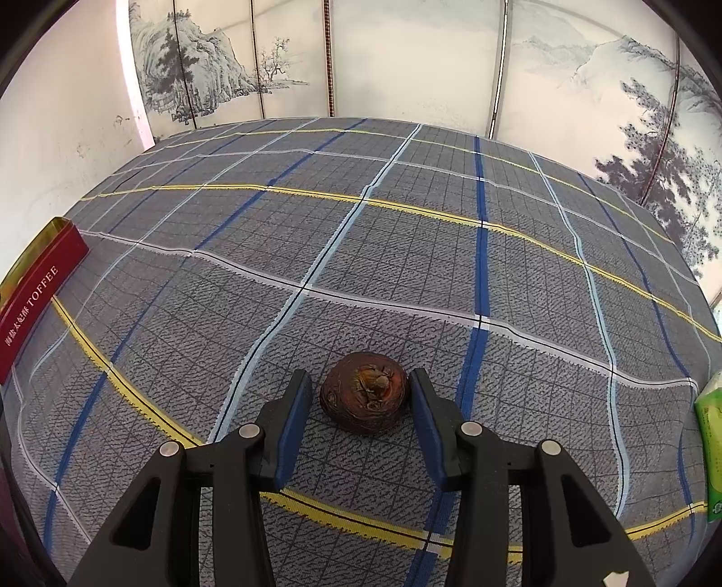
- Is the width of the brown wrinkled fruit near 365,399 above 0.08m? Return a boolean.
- False
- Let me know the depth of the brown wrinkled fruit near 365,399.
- 105mm.
